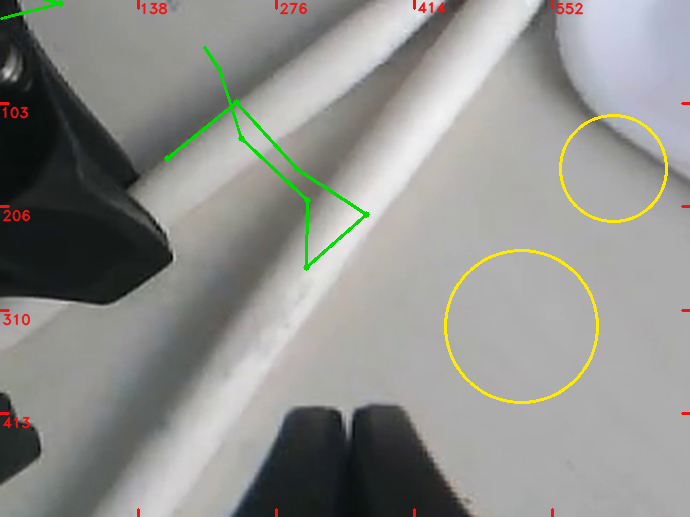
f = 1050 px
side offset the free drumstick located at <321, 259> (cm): left: 0.4
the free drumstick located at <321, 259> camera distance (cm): 24.6
